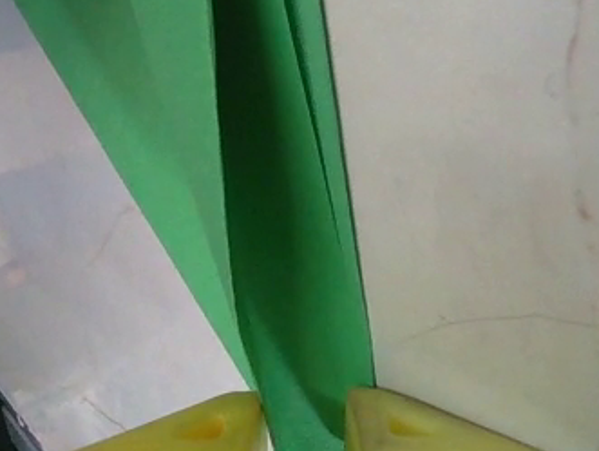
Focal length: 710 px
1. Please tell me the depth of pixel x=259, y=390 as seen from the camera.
105 millimetres
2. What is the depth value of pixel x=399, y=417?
84 millimetres
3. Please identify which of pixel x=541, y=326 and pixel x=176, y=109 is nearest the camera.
Pixel x=541, y=326
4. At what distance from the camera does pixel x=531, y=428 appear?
74 millimetres
